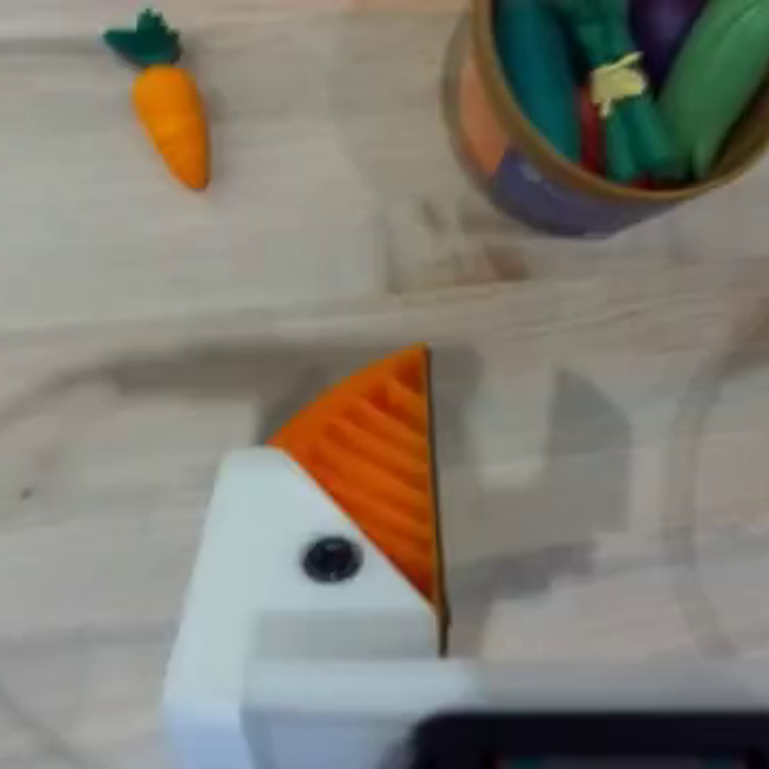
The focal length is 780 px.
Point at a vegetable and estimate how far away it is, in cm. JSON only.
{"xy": [167, 103], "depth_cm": 37.0}
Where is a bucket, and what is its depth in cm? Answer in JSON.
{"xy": [547, 191], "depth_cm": 35.4}
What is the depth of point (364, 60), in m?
0.412
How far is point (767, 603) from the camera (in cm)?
40.8
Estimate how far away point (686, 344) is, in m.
0.419
